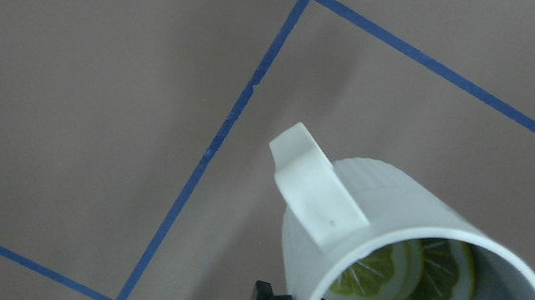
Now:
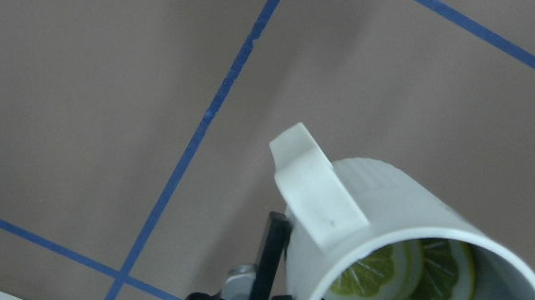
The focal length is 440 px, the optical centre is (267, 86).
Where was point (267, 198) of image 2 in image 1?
[260, 234]
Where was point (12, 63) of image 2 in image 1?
[23, 99]
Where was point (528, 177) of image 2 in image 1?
[508, 221]
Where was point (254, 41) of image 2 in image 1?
[254, 87]
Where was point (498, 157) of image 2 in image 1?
[480, 201]
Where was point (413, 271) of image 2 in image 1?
moved
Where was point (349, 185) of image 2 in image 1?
moved
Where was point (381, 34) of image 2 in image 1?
[373, 84]
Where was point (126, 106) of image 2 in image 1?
[129, 142]
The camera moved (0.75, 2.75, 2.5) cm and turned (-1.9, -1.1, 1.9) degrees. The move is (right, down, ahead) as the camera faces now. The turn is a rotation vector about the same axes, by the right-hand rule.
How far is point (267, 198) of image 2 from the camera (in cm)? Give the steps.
Match in image 1: (260, 234)
Lens distortion: small
With the camera's turn undone = (260, 234) rotated by (1.9, 1.1, -1.9) degrees = (273, 218)
Shift in y = 218 - 198 = 20 px
Pixels from centre = 218 - 86 = 132 px
Depth = (focal length · move down - pixels from centre · move ahead) / shift = (440 · 2.75 - 132 · 2.5) / 20 = (1210 - 330) / 20 = 880 / 20 = 44.0 cm
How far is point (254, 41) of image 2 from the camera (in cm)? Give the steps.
Match in image 1: (254, 87)
Lens distortion: small
With the camera's turn undone = (254, 87) rotated by (1.9, 1.1, -1.9) degrees = (262, 73)
Shift in y = 73 - 41 = 32 px
Pixels from centre = 73 - 86 = -13 px
Depth = (focal length · move down - pixels from centre · move ahead) / shift = (440 · 2.75 - (-13) · 2.5) / 32 = (1210 - (-32.5)) / 32 = 1242.5 / 32 = 38.8 cm
